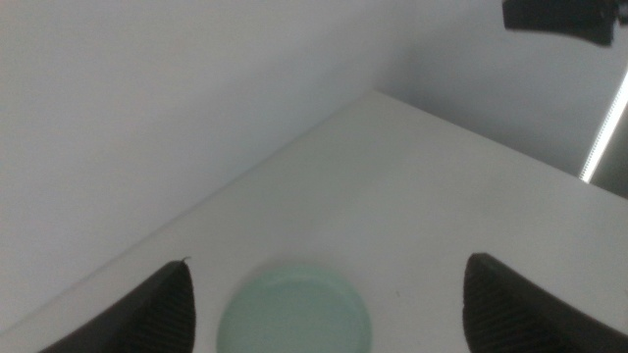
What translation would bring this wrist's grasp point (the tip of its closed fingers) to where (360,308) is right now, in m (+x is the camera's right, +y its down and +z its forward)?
(0.050, 0.138, 0.450)

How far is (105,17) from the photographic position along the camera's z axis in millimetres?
492

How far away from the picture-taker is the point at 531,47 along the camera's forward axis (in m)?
0.820

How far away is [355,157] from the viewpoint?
80.1 cm

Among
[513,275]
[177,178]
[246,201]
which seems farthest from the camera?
[246,201]

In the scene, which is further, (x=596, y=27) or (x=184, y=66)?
(x=184, y=66)

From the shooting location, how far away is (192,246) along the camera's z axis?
67.8 cm

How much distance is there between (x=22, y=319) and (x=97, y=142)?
0.880 ft

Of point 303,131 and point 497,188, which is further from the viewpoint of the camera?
point 303,131

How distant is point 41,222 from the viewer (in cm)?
55.3

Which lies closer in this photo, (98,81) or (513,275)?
(513,275)

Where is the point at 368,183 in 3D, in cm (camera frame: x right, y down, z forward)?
(8.4, 0.9, 75.0)

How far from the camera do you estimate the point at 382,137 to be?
0.838 m

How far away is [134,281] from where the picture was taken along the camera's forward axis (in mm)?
638

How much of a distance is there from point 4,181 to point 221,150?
11.81 inches

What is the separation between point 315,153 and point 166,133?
28.4 centimetres

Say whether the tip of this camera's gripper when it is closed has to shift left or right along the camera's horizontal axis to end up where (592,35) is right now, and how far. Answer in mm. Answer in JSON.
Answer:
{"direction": "right", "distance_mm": 168}

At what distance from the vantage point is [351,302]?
1.892 feet

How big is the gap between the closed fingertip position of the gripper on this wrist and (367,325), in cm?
46.4

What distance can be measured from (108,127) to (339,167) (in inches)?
14.92

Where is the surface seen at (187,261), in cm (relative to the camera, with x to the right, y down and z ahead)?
(-19.4, 12.2, 65.8)

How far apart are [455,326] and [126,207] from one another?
1.555 feet

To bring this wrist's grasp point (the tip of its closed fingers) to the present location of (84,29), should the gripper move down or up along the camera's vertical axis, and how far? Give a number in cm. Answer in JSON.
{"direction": "up", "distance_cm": 19.0}

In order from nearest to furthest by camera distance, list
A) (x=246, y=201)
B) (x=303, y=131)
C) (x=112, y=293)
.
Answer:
(x=112, y=293) → (x=246, y=201) → (x=303, y=131)

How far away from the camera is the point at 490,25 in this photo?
0.854m

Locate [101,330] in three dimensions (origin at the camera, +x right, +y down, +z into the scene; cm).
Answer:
(-4.0, 2.8, 8.2)

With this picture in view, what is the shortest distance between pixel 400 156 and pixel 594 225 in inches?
12.28
